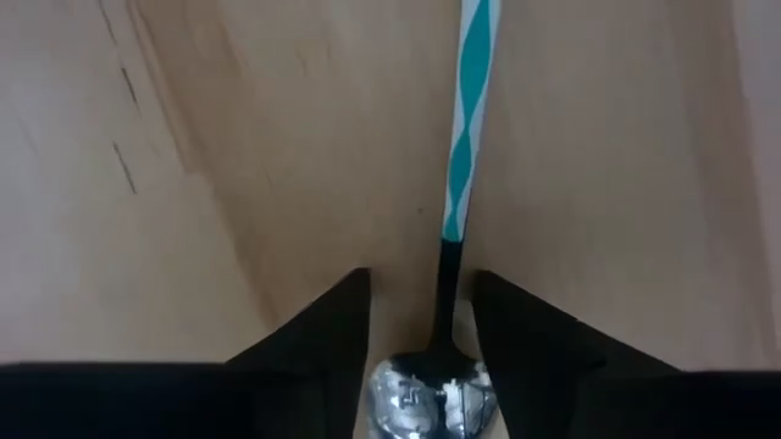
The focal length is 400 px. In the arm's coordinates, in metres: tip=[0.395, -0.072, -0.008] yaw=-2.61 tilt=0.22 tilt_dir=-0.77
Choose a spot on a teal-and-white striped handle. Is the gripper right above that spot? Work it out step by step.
Teal-and-white striped handle: at (470, 111)
Spot straight below the gripper: (429, 292)
Offset right in the image ≈ 0.009 m
Offset up in the image ≈ 0.047 m
Image right, in the arm's axes = (cos(yaw), sin(yaw)) = (cos(-2.61), sin(-2.61)) = (-0.862, -0.507)
Image up, in the arm's axes = (-sin(yaw), cos(yaw)) = (0.507, -0.862)
Move = offset right * image right + offset up * image up = 0.009 * (-0.862, -0.507) + 0.047 * (0.507, -0.862) = (0.016, -0.045) m
Target = tip + move = (0.395, -0.072) + (0.016, -0.045) = (0.411, -0.117) m
Length of the move = sqrt(0.016^2 + (-0.045)^2) = 0.048 m
Lined up (within 0.02 m)? 0.048 >= 0.02, so no
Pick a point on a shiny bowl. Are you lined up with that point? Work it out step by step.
Shiny bowl: at (427, 396)
Spot straight below the gripper: (429, 292)
Offset right in the image ≈ 0.000 m
Offset up in the image ≈ -0.024 m
Image right, in the arm's axes = (cos(yaw), sin(yaw)) = (cos(-2.61), sin(-2.61)) = (-0.862, -0.507)
Image up, in the arm's axes = (-sin(yaw), cos(yaw)) = (0.507, -0.862)
Move = offset right * image right + offset up * image up = 0.000 * (-0.862, -0.507) + (-0.024) * (0.507, -0.862) = (-0.012, 0.021) m
Target = tip + move = (0.395, -0.072) + (-0.012, 0.021) = (0.383, -0.051) m
Length of the move = sqrt((-0.012)^2 + 0.021^2) = 0.024 m
Lined up (within 0.02 m)? 0.024 >= 0.02, so no
